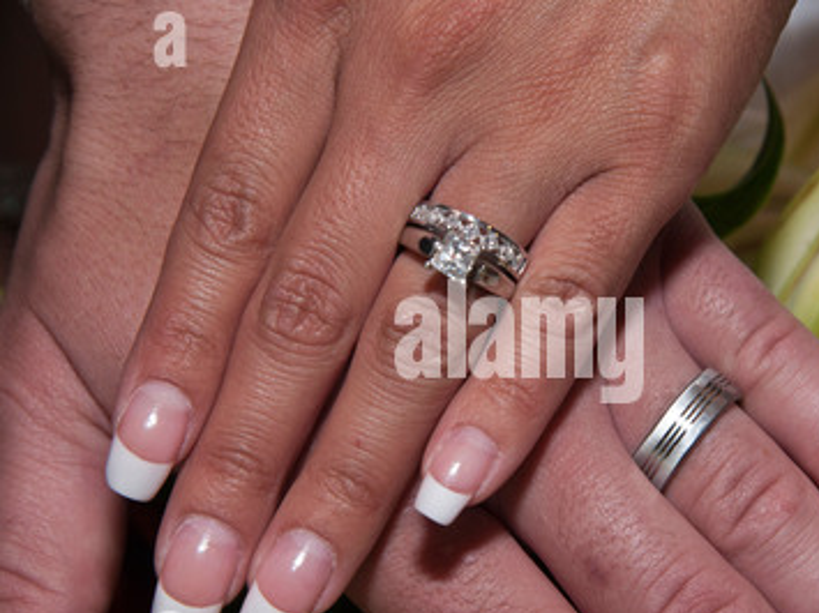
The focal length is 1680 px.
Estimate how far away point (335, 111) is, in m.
0.27
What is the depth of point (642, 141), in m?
0.27
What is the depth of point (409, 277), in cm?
27.0
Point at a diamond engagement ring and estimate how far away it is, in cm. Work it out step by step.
Location: (464, 247)
Edge pixels: (409, 220), (522, 275)
Size in pixels = sqrt((522 - 409)^2 + (275 - 220)^2) = 126 px
Actual size: about 2.0 cm
Depth = focal length * actual size / size in pixels = 1680 * 2.0 / 126 = 26.7 cm
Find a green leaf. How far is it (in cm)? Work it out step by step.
Location: (750, 183)
Edge pixels: (718, 236), (780, 111)
Size in pixels = sqrt((780 - 718)^2 + (236 - 111)^2) = 140 px
Actual size: about 2.6 cm
Depth = focal length * actual size / size in pixels = 1680 * 2.6 / 140 = 31.2 cm
